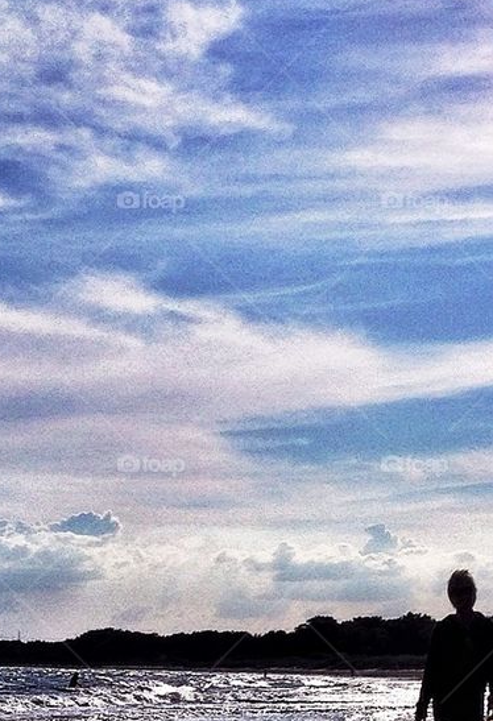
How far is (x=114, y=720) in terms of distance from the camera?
43240 millimetres

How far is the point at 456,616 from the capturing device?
1309cm

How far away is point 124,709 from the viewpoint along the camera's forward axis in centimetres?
5244

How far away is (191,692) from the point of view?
244 feet

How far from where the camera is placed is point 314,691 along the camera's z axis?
7798 centimetres

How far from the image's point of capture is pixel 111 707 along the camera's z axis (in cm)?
5576
